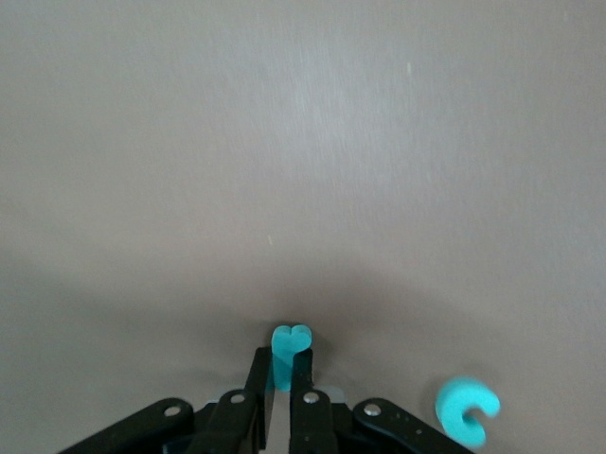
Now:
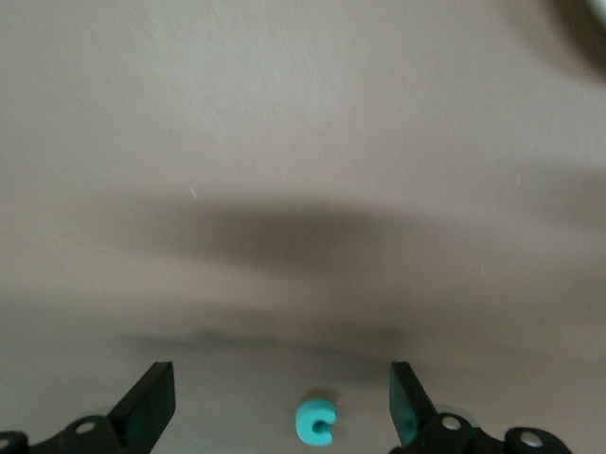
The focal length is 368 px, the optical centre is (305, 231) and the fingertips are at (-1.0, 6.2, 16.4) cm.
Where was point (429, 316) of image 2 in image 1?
out of view
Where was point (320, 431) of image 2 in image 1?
[471, 423]
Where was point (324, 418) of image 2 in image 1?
[478, 402]
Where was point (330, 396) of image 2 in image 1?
[477, 373]
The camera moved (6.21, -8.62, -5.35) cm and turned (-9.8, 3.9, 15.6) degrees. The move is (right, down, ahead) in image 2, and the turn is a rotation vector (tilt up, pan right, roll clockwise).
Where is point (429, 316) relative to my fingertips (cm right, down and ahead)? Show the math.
Match in image 1: out of view, so can't triangulate
Depth by eye ≈ 20.6 cm
Right of the camera = (x − centre x) × depth ÷ focal length = (429 − 305) × 20.6 ÷ 368 = 6.9 cm
Down from the camera = (y − centre y) × depth ÷ focal length = (316 − 231) × 20.6 ÷ 368 = 4.8 cm
Offset = (right, down, depth) − fingertips = (6.9, 4.8, 20.6) − (-1.0, 6.2, 16.4) = (7.9, -1.4, 4.2) cm
Between the fingers? no
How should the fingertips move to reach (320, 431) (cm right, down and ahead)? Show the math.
Match in image 1: (471, 423)
Lens distortion: small
With the camera's turn undone = (471, 423) rotated by (9.8, -3.9, -15.6) degrees = (466, 303)
Disparity in x = 466 − 320 = 146 px
Pixels from centre = 466 − 305 = 161 px
Depth = (focal length × move right − pixels from centre × move ahead) ÷ disparity = (368 × 6.21 − 161 × (-5.35)) ÷ 146 = (2285.28 − (-861.35)) ÷ 146 = 3146.63 ÷ 146 = 21.6 cm
Right of the camera ≈ 0.9 cm
Down from the camera ≈ 11.9 cm
Offset = (right, down, depth) − fingertips = (0.9, 11.9, 21.6) − (-1.0, 6.2, 16.4) = (1.9, 5.7, 5.2) cm
Between the fingers? no
